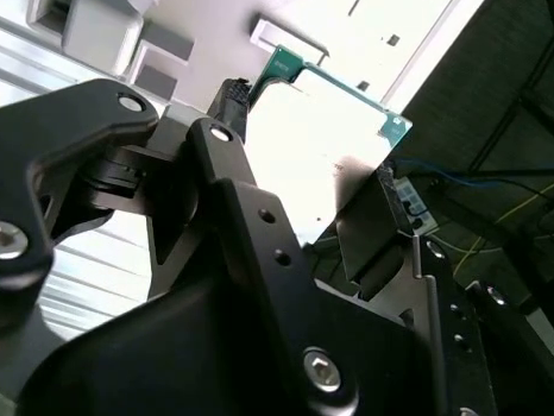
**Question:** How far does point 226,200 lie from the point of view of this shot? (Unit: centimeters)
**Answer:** 9.0 centimeters.

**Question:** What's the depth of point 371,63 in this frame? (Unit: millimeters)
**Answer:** 370 millimeters.

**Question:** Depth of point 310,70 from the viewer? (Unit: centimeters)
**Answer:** 13.4 centimeters.

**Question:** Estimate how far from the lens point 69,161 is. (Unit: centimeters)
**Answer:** 8.7 centimeters.

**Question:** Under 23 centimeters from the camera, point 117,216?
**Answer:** No.

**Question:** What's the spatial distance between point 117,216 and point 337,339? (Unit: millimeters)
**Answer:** 411 millimeters.

